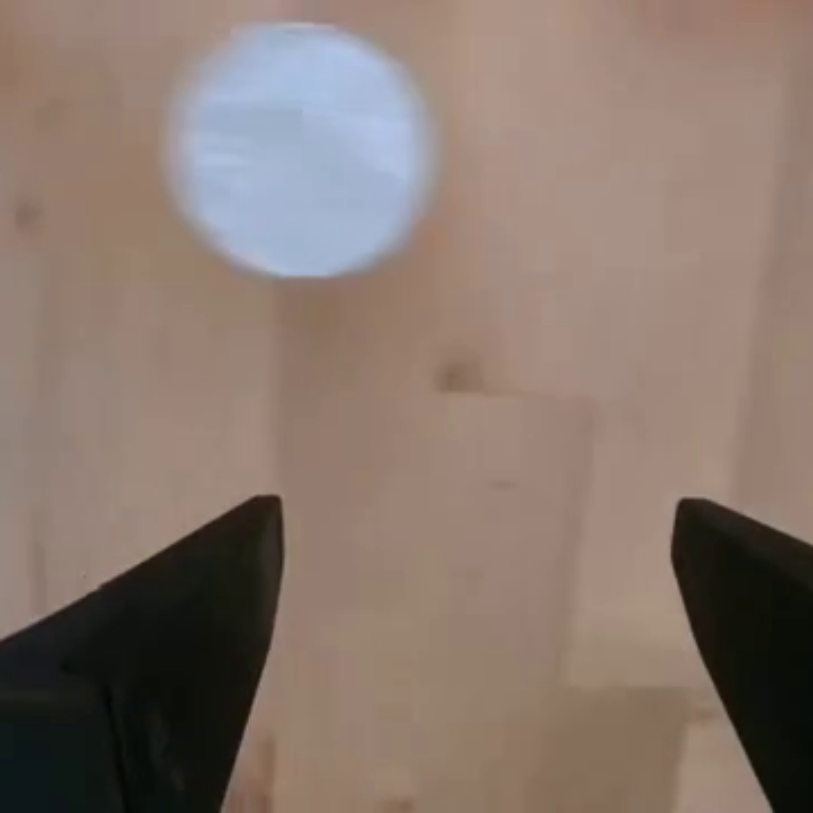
> In the approach direction, what's the distance between the fingertips and the white-capped bottle at (299, 150)?
0.038 m
> Give the lateral move that would center the gripper on the white-capped bottle at (299, 150).
0.030 m left
